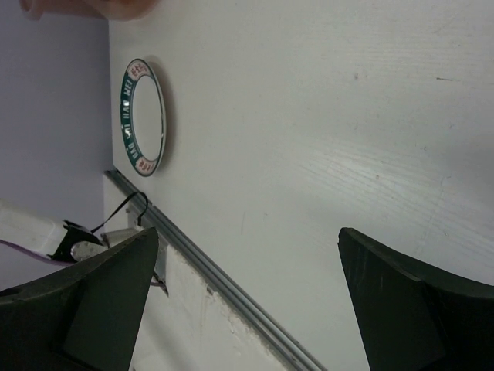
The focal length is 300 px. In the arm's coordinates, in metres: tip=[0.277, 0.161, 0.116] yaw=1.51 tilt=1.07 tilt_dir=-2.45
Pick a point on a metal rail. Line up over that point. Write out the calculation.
Metal rail: pixel (280, 340)
Spot straight below the gripper: (379, 201)
Gap right in the image ≈ -0.108 m
Gap up in the image ≈ -0.175 m
Image right, in the arm's axes = (cos(yaw), sin(yaw)) = (cos(1.51), sin(1.51)) = (0.061, 0.998)
Image up, in the arm's axes = (-sin(yaw), cos(yaw)) = (-0.998, 0.061)
Move = gap right * image right + gap up * image up = -0.108 * (0.061, 0.998) + (-0.175) * (-0.998, 0.061) = (0.168, -0.118) m
Goal = tip + move = (0.277, 0.161) + (0.168, -0.118) = (0.445, 0.043) m
Length of the move = sqrt(0.168^2 + (-0.118)^2) = 0.205 m
Lined up before the move (within 0.02 m)? 0.205 >= 0.02, so no
